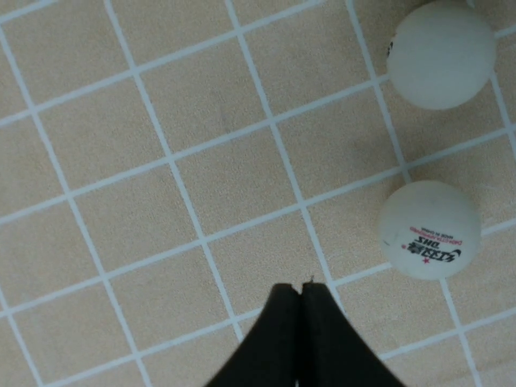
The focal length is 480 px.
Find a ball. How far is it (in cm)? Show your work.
Position in the image: (443, 46)
Opposite edges: (404, 19), (478, 92)
Span in pixels = √((478 − 404)² + (92 − 19)²) = 104 px
Physical span ≈ 3.8 cm
Distance from the camera = focal length × physical span ÷ span in pixels = 480 × 3.8 ÷ 104 = 17.5 cm
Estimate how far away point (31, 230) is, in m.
0.22
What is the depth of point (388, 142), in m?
0.21
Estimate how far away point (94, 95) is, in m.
0.21
